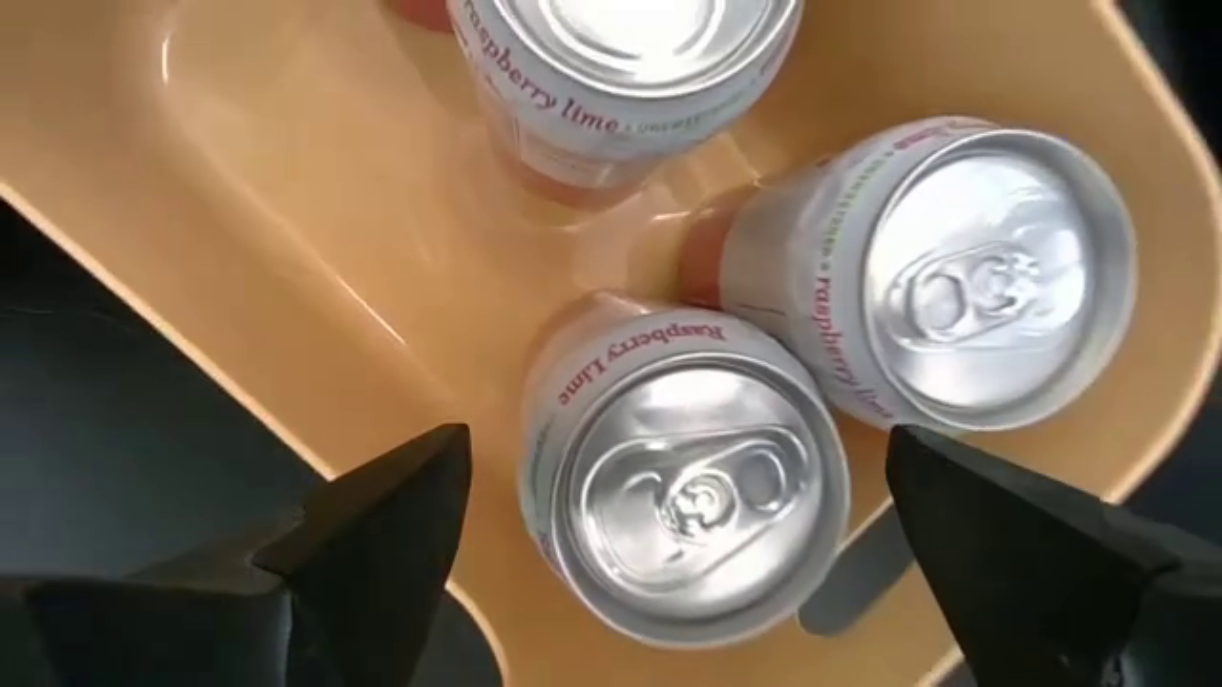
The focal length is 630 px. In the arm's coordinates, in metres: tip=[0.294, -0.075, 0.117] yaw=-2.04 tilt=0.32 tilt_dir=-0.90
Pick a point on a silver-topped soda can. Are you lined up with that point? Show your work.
Silver-topped soda can: pixel (684, 474)
Where the gripper would land: (676, 451)
Offset right in the image ≈ -0.002 m
Offset up in the image ≈ -0.001 m
Image right, in the arm's axes = (cos(yaw), sin(yaw)) = (cos(-2.04), sin(-2.04)) = (-0.452, -0.892)
Image up, in the arm's axes = (-sin(yaw), cos(yaw)) = (0.892, -0.452)
Move = offset right × image right + offset up × image up = -0.002 × (-0.452, -0.892) + (-0.001) × (0.892, -0.452) = (0.000, 0.002) m
New position = tip + move = (0.294, -0.075) + (0.000, 0.002) = (0.294, -0.073) m
Distance to move = √(0.000² + 0.002²) = 0.002 m
Lined up (within 0.02 m)? 0.002 < 0.02, so yes
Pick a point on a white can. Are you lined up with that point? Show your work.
White can: pixel (617, 77)
Where the gripper would land: (676, 451)
Offset right in the image ≈ -0.012 m
Offset up in the image ≈ 0.060 m
Image right, in the arm's axes = (cos(yaw), sin(yaw)) = (cos(-2.04), sin(-2.04)) = (-0.452, -0.892)
Image up, in the arm's axes = (-sin(yaw), cos(yaw)) = (0.892, -0.452)
Move = offset right × image right + offset up × image up = -0.012 × (-0.452, -0.892) + 0.060 × (0.892, -0.452) = (0.059, -0.016) m
New position = tip + move = (0.294, -0.075) + (0.059, -0.016) = (0.353, -0.091) m
Distance to move = √(0.059² + (-0.016)²) = 0.061 m
Lined up (within 0.02 m)? 0.061 ≥ 0.02, so no
